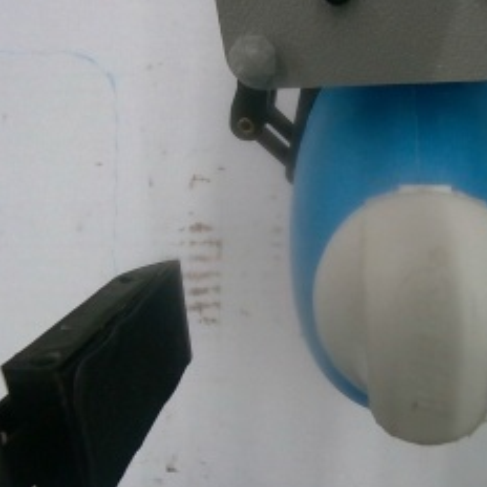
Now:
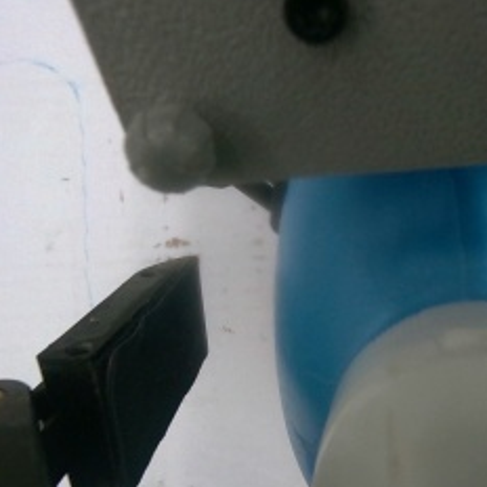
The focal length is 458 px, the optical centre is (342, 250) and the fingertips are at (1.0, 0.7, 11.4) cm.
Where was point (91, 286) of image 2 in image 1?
[117, 265]
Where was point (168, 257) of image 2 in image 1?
[191, 241]
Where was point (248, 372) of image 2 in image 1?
[261, 355]
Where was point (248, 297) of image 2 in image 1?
[265, 281]
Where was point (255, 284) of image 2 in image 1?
[272, 269]
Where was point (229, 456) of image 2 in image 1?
[238, 435]
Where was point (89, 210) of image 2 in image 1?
[119, 194]
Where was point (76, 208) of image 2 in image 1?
[107, 192]
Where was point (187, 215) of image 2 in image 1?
[212, 201]
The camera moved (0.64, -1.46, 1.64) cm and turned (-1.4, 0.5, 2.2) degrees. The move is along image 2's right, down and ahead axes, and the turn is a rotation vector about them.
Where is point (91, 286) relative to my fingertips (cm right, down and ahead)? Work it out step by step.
Match in image 1: (117, 265)
Lens distortion: small
With the camera's turn undone = (117, 265) rotated by (1.4, -0.5, -2.2) degrees = (113, 263)
Disparity in y = 263 - 286 = -23 px
Pixels from centre = 263 - 250 = 13 px
Depth = (focal length * move down - pixels from centre * move ahead) / disparity = (458 * (-1.46) - 13 * 1.64) / (-23) = (-668.68 - 21.32) / (-23) = -690 / (-23) = 30.0 cm
Right of the camera ~ -16.6 cm
Down from the camera ~ 2.4 cm
Offset = (right, down, depth) - fingertips = (-16.6, 2.4, 30.0) - (1.0, 0.7, 11.4) = (-17.6, 1.7, 18.6) cm
Between the fingers? no
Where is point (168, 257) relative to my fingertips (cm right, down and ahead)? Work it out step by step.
Match in image 1: (191, 241)
Lens distortion: small
With the camera's turn undone = (191, 241) rotated by (1.4, -0.5, -2.2) degrees = (186, 236)
Disparity in y = 236 - 257 = -21 px
Pixels from centre = 236 - 250 = -14 px
Depth = (focal length * move down - pixels from centre * move ahead) / disparity = (458 * (-1.46) - (-14) * 1.64) / (-21) = (-668.68 - (-22.96)) / (-21) = -645.72 / (-21) = 30.7 cm
Right of the camera = (x - centre x) * depth / focal length = (168 - 342) * 30.7 / 458 = -11.7 cm
Down from the camera = (y - centre y) * depth / focal length = (257 - 250) * 30.7 / 458 = 0.5 cm
Offset = (right, down, depth) - fingertips = (-11.7, 0.5, 30.7) - (1.0, 0.7, 11.4) = (-12.7, -0.2, 19.3) cm
Between the fingers? no
